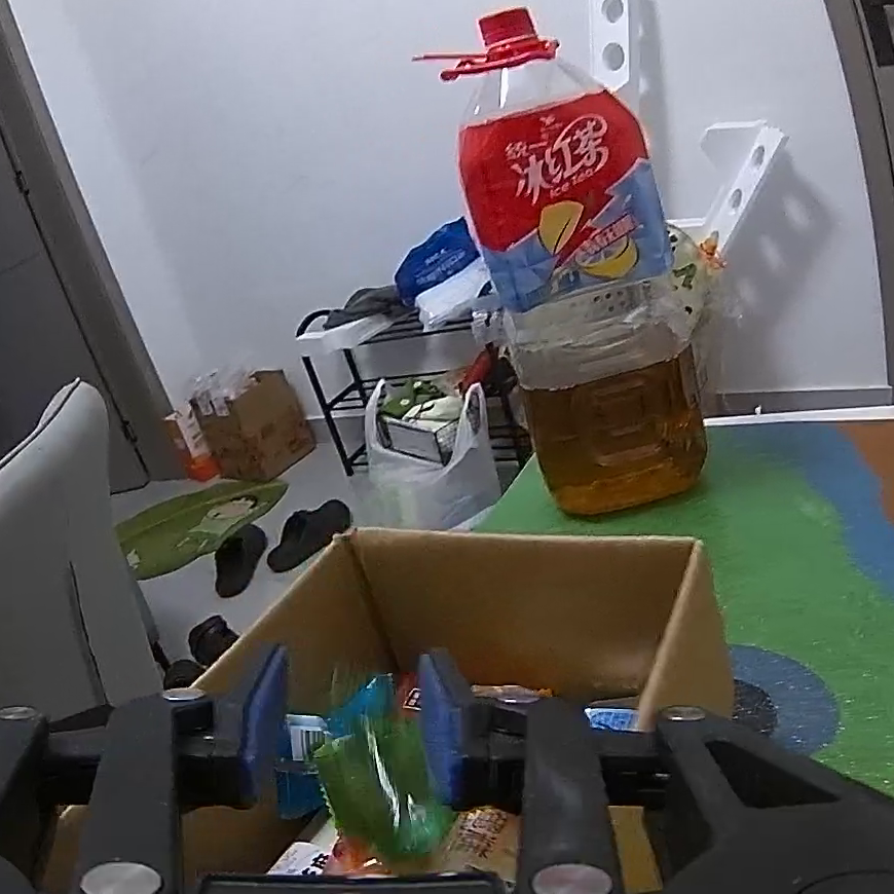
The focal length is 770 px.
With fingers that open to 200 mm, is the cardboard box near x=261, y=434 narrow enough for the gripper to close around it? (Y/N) N
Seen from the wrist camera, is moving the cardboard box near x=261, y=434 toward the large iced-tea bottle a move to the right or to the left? Right
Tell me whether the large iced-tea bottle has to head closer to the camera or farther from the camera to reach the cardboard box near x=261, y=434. Farther
